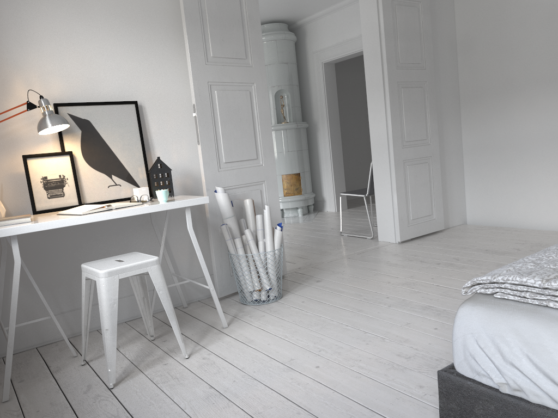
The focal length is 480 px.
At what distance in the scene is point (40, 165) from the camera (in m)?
2.72

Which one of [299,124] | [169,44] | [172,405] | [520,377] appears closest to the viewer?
[520,377]

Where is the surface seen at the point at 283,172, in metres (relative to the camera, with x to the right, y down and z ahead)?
(0.07, -0.49, 6.85)

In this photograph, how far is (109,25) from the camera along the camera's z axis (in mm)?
2991

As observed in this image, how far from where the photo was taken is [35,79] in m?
2.77

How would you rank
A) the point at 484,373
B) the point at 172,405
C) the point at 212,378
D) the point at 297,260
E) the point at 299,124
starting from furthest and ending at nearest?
the point at 299,124
the point at 297,260
the point at 212,378
the point at 172,405
the point at 484,373

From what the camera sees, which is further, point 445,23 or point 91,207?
point 445,23

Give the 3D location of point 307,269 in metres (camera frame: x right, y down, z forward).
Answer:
(0.23, 0.51, 3.95)

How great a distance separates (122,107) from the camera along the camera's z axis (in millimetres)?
3008

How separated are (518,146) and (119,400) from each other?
4.16 m

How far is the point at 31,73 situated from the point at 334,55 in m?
4.59

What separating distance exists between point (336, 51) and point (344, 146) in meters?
2.01

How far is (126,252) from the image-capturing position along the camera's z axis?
311 centimetres

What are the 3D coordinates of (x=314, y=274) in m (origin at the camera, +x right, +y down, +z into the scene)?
(0.28, 0.52, 3.78)

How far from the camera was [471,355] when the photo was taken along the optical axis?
51.0 inches

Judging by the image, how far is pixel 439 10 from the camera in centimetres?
480

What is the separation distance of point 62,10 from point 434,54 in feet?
11.3

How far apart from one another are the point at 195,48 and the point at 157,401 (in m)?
2.18

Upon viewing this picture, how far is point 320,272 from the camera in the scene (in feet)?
12.5

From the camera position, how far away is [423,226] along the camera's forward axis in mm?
4684

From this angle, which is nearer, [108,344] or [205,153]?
[108,344]

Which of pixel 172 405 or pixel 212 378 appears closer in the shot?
pixel 172 405

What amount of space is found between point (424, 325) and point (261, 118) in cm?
187
